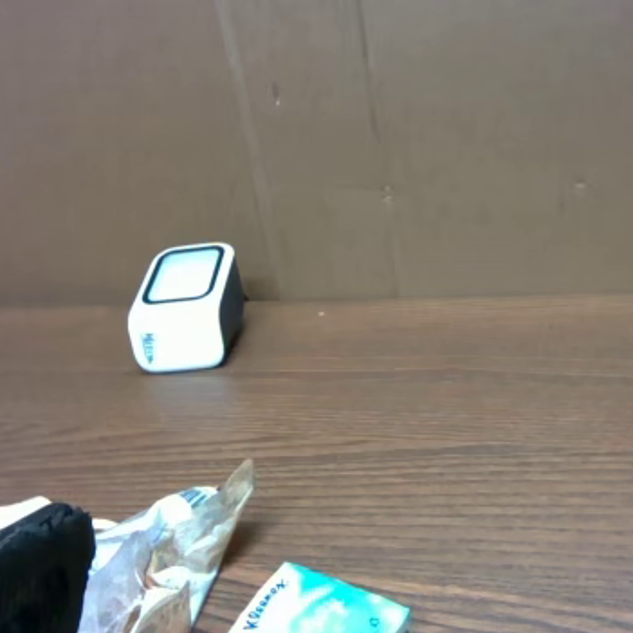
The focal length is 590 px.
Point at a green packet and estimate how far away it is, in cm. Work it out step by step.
Position in the image: (309, 612)
Opposite edges: (247, 605), (404, 605)
Size in pixels = 404 − 247 = 157 px
Physical size ≈ 7.5 cm
Depth = focal length × physical size ÷ size in pixels = 590 × 7.5 ÷ 157 = 28.2 cm
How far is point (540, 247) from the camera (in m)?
0.595
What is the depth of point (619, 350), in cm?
49.4
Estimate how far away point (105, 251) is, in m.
0.740
